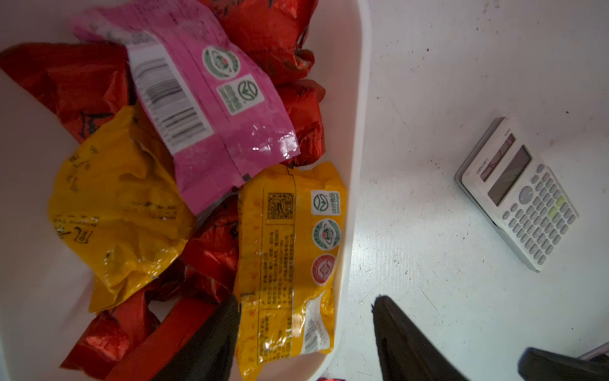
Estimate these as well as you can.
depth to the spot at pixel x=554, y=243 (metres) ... 0.244
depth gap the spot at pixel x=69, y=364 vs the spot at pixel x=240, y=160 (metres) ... 0.026
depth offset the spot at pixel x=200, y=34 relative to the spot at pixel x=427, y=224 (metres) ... -0.129
